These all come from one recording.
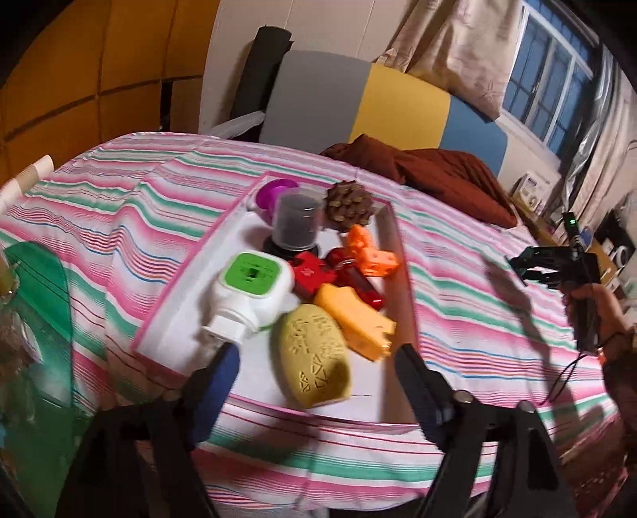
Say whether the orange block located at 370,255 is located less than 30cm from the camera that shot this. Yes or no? Yes
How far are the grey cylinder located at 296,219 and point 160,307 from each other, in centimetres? 13.1cm
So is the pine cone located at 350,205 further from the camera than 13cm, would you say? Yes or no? Yes
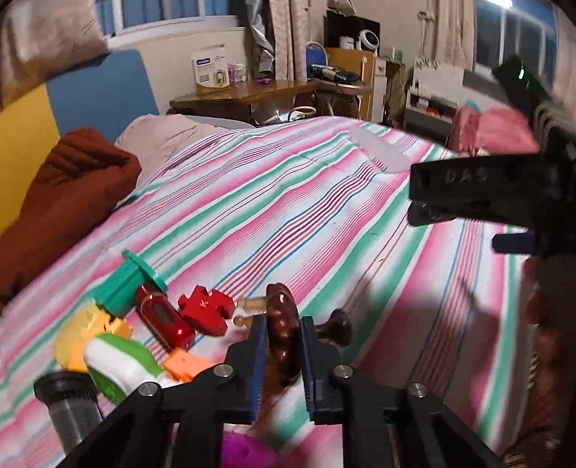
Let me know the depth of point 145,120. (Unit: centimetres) 66.6cm
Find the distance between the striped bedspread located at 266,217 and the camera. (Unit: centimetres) 28.6cm
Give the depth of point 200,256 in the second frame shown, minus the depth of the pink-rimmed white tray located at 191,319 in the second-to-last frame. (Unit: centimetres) 6.9cm
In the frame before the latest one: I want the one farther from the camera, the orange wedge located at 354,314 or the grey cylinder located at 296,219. The grey cylinder
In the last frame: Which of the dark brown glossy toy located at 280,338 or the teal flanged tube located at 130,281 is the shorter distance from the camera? The dark brown glossy toy
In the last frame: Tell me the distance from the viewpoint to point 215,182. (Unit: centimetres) 34.9cm
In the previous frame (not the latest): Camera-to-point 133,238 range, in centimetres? 20.8cm
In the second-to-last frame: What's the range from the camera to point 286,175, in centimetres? 33.0cm
